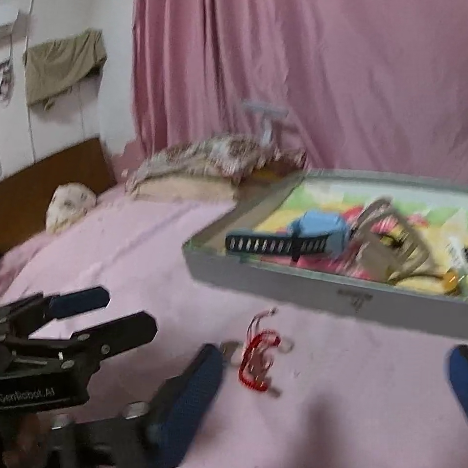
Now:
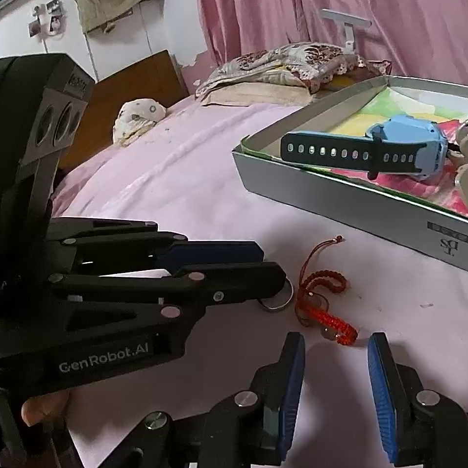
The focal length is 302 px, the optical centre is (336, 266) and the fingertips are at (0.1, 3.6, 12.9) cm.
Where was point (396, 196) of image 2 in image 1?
[312, 276]
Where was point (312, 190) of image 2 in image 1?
[249, 276]
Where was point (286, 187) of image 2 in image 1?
[229, 275]
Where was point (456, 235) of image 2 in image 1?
[360, 296]
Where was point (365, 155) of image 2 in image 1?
[288, 245]
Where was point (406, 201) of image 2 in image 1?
[320, 279]
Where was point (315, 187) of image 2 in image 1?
[252, 274]
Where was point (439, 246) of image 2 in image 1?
[349, 306]
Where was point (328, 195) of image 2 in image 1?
[262, 279]
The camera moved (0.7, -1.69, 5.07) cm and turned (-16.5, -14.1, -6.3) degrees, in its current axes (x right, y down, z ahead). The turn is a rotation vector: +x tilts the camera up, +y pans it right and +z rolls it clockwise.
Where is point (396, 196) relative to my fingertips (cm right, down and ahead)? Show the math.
Match in image 1: (312, 276)
Lens distortion: too large to triangulate
Estimated depth: about 13.9 cm
Right of the camera = (x - centre x) * depth / focal length = (396 - 336) * 13.9 / 302 = 2.8 cm
Down from the camera = (y - centre y) * depth / focal length = (196 - 266) * 13.9 / 302 = -3.2 cm
Offset = (right, down, depth) - fingertips = (2.8, -3.2, 13.9) - (0.1, 3.6, 12.9) = (2.7, -6.8, 1.0) cm
Is that point where the fingertips would close? no
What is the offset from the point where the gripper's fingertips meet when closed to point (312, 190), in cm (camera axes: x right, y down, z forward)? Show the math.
Match in image 1: (249, 276)
Lens distortion: too large to triangulate
Estimated depth: about 17.5 cm
Right of the camera = (x - centre x) * depth / focal length = (312 - 336) * 17.5 / 302 = -1.4 cm
Down from the camera = (y - centre y) * depth / focal length = (190 - 266) * 17.5 / 302 = -4.4 cm
Offset = (right, down, depth) - fingertips = (-1.4, -4.4, 17.5) - (0.1, 3.6, 12.9) = (-1.5, -8.0, 4.6) cm
Is that point where the fingertips would close? no
